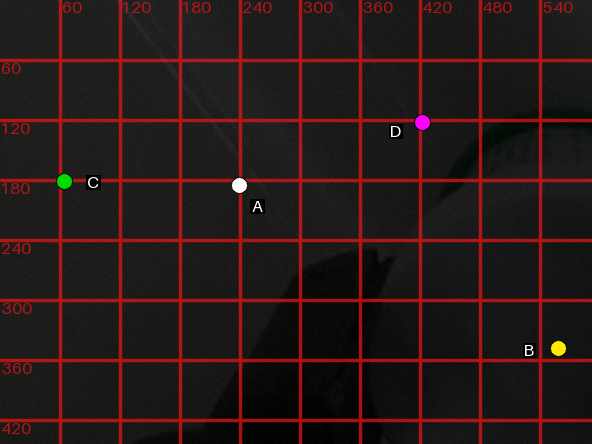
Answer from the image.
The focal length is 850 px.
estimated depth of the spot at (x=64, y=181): 14.1 cm
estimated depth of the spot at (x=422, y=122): 15.5 cm
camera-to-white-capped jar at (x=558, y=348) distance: 7.5 cm
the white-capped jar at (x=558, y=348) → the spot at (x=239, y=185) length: 10.1 cm
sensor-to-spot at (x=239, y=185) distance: 16.8 cm
